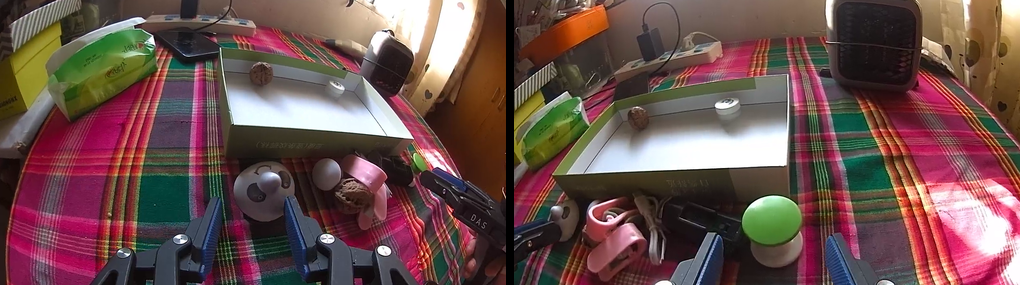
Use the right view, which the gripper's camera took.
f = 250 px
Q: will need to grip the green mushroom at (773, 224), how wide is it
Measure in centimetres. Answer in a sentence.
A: From the image, the width of the green mushroom at (773, 224) is estimated at 3 centimetres.
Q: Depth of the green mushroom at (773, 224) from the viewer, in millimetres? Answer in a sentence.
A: From where the picture was taken, the green mushroom at (773, 224) is about 130 millimetres away.
